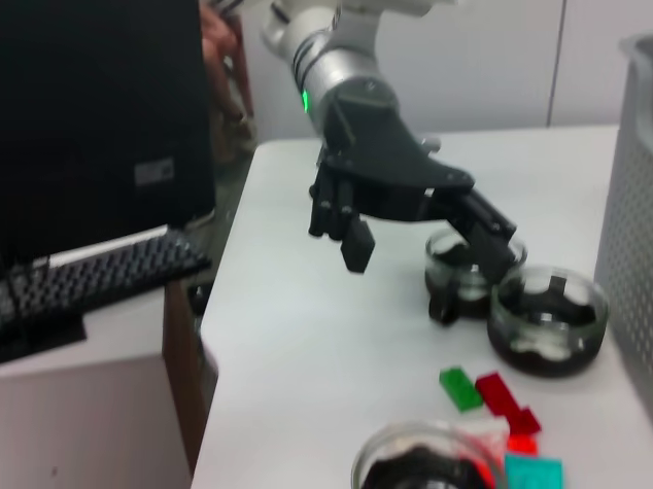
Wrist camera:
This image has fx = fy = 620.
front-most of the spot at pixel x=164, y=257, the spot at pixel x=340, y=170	the spot at pixel x=340, y=170
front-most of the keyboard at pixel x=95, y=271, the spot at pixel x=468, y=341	the spot at pixel x=468, y=341
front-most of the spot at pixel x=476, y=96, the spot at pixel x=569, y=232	the spot at pixel x=569, y=232
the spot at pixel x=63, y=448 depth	81.6 cm
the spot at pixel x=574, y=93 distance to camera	79.9 cm
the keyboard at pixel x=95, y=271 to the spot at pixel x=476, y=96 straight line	56.9 cm
